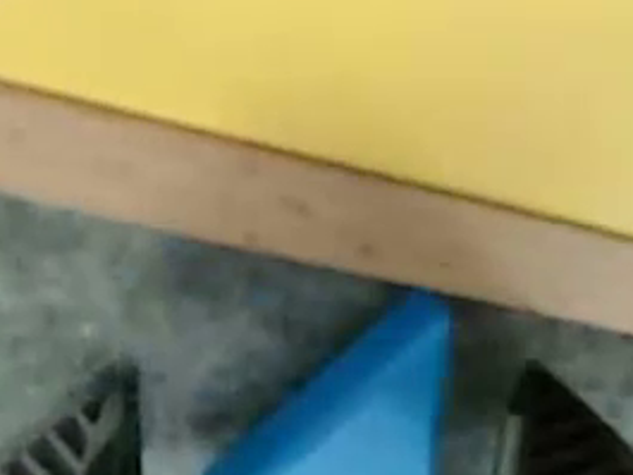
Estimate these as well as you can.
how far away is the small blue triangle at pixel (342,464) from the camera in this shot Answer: 115 millimetres
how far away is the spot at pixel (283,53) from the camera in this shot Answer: 89 millimetres
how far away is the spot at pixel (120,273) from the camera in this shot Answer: 110 millimetres
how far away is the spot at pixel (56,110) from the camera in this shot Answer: 88 millimetres
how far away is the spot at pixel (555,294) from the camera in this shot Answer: 109 millimetres
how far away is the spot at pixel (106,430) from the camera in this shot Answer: 109 millimetres
